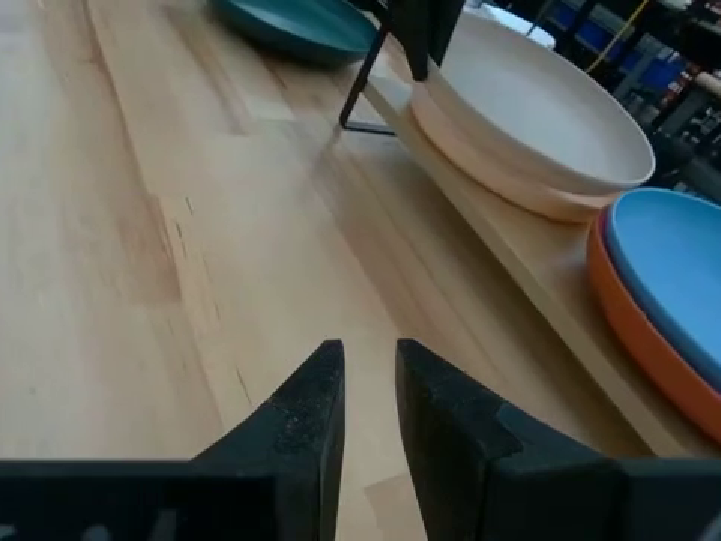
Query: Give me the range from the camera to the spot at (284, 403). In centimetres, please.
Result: 7.3 centimetres
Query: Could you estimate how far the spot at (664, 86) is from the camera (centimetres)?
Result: 292.2 centimetres
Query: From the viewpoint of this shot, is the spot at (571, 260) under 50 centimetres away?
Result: yes
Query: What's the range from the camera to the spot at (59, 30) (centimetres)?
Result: 33.4 centimetres
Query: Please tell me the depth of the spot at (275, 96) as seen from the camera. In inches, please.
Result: 15.8 inches
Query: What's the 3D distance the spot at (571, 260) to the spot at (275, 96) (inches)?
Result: 10.2 inches
